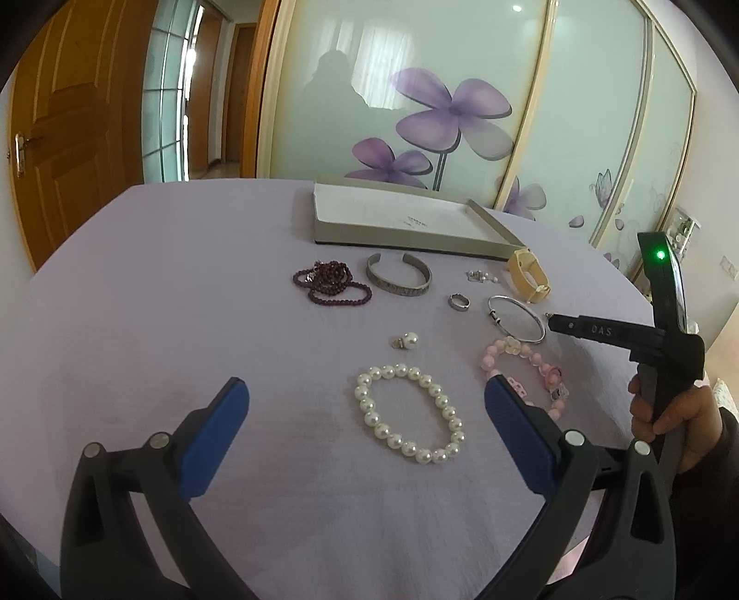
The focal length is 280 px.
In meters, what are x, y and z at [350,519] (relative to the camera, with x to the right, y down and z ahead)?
(-0.009, 0.108, 0.110)

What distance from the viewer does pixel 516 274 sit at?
12.27 inches

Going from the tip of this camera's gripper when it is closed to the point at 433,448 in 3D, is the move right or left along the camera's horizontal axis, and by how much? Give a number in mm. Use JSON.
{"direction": "right", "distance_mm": 39}

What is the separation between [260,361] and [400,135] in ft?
2.619

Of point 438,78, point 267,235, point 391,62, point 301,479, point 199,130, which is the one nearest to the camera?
point 301,479

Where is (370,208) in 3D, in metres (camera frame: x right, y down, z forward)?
(0.003, -0.138, 0.409)

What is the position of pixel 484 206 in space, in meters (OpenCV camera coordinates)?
(0.426, -0.350, 0.944)

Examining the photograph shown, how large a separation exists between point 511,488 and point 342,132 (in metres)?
0.853

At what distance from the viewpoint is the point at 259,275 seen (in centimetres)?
24.4

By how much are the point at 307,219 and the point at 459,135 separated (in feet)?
2.285

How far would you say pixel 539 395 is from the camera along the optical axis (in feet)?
0.623

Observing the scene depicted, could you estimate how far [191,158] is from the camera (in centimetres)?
259.8

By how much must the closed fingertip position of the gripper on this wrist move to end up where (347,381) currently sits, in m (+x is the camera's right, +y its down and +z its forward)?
(-0.013, 0.017, 0.047)

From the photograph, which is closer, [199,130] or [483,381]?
[483,381]

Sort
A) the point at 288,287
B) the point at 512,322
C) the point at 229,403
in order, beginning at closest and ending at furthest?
the point at 229,403
the point at 288,287
the point at 512,322

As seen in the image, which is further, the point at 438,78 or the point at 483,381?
the point at 438,78

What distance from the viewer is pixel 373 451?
0.143 metres

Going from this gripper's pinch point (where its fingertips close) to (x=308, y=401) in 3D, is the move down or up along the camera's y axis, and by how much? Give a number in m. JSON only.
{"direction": "down", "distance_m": 0.025}

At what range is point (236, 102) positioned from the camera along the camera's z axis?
2647 millimetres

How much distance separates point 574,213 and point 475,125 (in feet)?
2.449

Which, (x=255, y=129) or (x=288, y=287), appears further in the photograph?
(x=255, y=129)

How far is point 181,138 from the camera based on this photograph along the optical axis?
6.207 ft

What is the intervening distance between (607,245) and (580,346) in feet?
5.039

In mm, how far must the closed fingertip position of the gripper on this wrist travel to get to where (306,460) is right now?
60

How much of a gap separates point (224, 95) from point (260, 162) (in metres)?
3.154

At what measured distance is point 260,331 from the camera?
0.639 feet

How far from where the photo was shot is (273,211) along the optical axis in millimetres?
355
